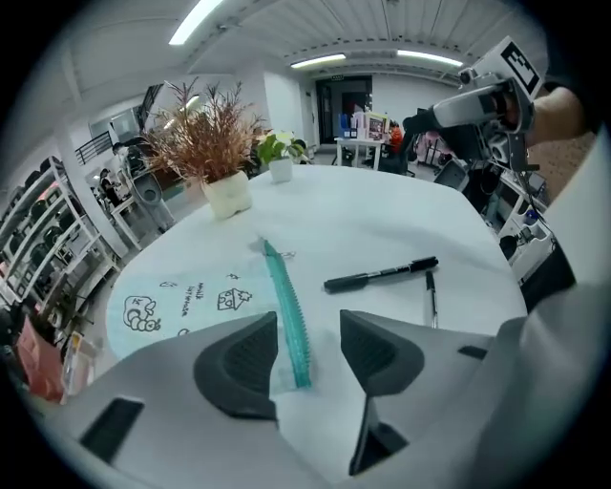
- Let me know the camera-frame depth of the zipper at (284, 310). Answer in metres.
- About 0.117 m
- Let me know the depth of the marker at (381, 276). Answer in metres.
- About 0.146 m
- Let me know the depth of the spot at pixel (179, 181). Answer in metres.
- About 3.191 m
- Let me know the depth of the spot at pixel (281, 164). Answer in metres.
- About 0.376 m
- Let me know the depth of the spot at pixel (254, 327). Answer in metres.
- About 0.069 m
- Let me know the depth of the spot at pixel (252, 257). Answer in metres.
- About 0.191 m
